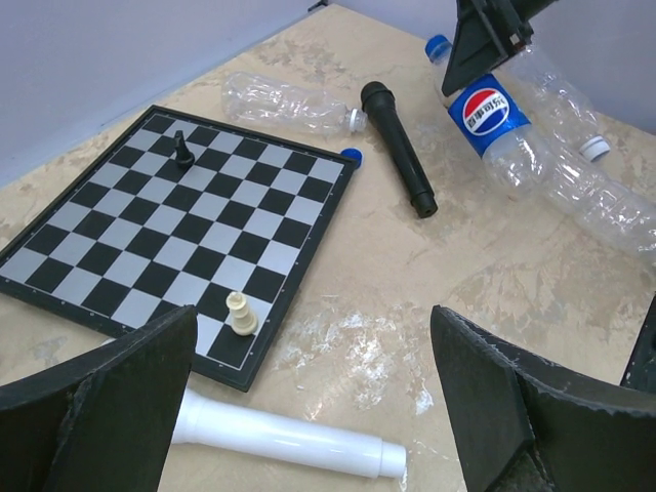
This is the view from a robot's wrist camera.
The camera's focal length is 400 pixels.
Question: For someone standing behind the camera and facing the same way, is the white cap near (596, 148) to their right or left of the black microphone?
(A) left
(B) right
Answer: B

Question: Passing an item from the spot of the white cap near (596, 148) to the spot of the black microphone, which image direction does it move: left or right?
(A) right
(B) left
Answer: B

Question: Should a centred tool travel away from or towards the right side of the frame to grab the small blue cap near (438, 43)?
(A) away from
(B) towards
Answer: B

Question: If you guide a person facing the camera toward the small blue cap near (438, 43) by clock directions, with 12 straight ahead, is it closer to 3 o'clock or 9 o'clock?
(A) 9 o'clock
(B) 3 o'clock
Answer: A

